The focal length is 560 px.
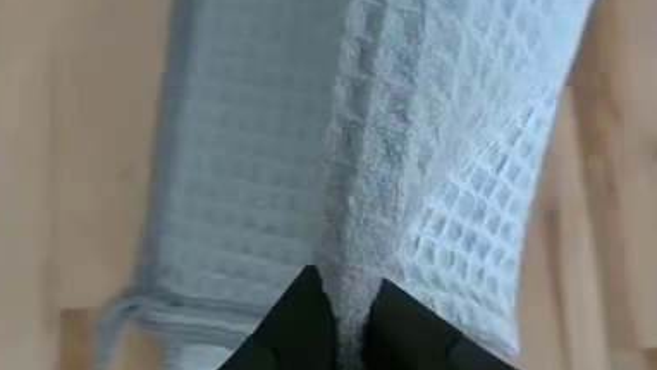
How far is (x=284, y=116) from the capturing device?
0.184m

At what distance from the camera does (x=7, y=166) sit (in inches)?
8.17

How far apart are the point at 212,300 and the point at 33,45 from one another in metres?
0.126

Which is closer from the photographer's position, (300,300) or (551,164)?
(300,300)

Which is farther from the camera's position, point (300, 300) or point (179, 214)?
point (179, 214)

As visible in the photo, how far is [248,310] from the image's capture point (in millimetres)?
181

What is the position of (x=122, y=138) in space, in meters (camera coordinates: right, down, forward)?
(-0.076, -0.017, 0.201)

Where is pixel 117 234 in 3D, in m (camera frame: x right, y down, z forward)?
(-0.077, 0.018, 0.197)

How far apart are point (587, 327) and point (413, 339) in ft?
0.391

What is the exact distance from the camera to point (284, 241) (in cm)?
17.9

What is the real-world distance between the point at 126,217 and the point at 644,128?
17.2cm

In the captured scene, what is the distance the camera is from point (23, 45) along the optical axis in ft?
0.699

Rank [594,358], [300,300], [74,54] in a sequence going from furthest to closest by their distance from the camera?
[74,54] > [594,358] > [300,300]

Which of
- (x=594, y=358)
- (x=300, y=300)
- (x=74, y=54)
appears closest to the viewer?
(x=300, y=300)

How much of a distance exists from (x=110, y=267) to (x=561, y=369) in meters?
0.152

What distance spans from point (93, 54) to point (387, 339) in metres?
0.180

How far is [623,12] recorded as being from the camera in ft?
0.590

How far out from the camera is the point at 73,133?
0.205 m

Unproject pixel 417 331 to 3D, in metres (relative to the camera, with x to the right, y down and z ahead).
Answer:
(0.012, 0.020, 0.075)

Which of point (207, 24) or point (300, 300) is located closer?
point (300, 300)

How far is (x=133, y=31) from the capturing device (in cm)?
20.7

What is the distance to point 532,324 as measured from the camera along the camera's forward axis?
173 mm
